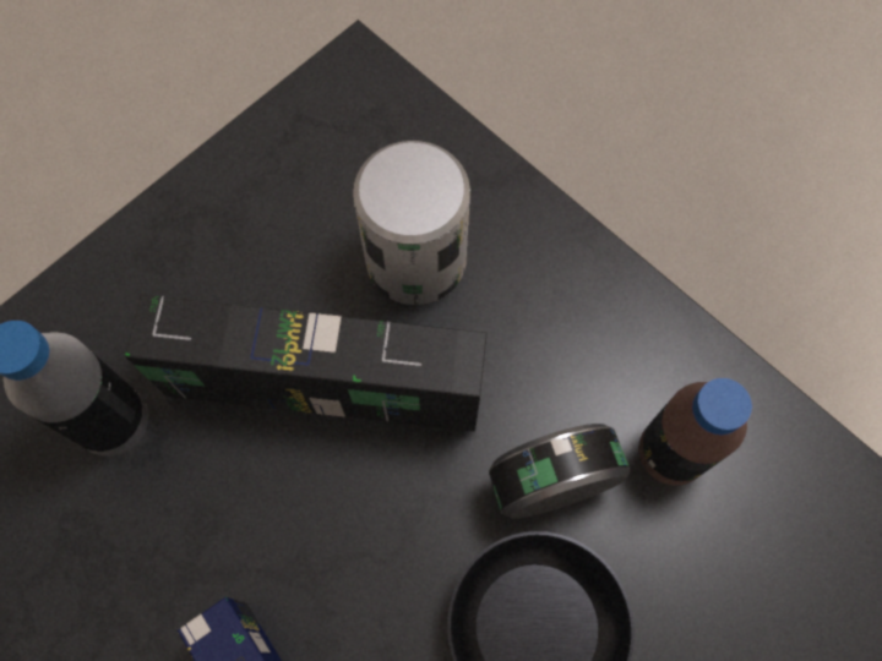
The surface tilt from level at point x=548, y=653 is 0 degrees.
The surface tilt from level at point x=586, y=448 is 18 degrees.
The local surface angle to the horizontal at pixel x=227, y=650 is 0 degrees.
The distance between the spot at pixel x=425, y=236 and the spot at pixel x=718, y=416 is 203 mm.
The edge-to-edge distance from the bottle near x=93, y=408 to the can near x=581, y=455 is 238 mm.
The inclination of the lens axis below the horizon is 70 degrees.
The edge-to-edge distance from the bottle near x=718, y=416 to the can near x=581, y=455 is 22 mm.
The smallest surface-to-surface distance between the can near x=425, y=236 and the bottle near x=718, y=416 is 168 mm.
